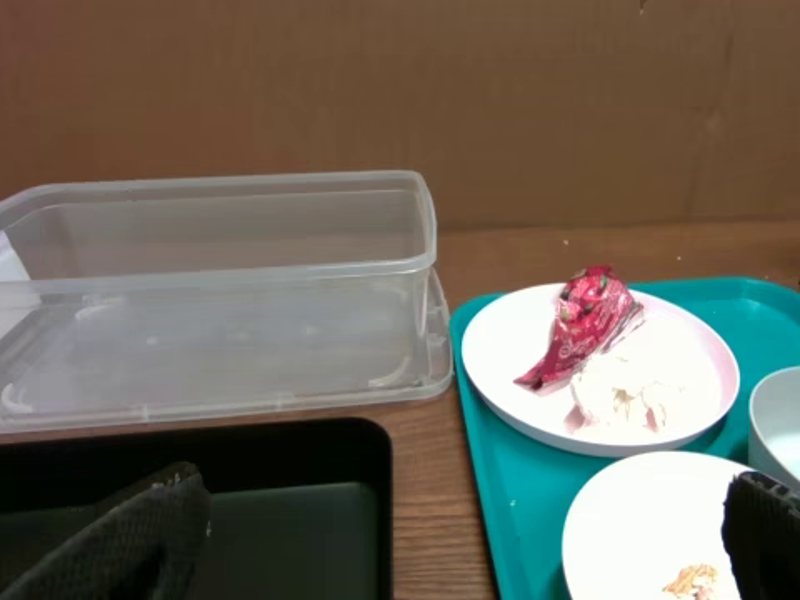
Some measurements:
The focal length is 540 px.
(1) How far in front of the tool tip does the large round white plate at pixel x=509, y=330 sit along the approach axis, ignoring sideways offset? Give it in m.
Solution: Still 0.296 meters.
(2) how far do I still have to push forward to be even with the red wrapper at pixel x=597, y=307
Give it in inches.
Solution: Roughly 11.6 inches ahead of the tips.
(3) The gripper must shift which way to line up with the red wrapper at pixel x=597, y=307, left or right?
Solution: From what I can see, right.
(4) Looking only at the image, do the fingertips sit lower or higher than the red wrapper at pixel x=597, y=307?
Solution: In the image, the fingertips appear lower than the red wrapper at pixel x=597, y=307.
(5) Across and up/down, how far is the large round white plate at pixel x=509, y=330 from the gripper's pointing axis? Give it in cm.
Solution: Move 3.1 centimeters to the right and 13.2 centimeters down.
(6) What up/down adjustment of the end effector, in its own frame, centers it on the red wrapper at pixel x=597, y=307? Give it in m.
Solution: For the arm to point straight at the red wrapper at pixel x=597, y=307, its up/down shift in gripper coordinates is 0.111 meters down.
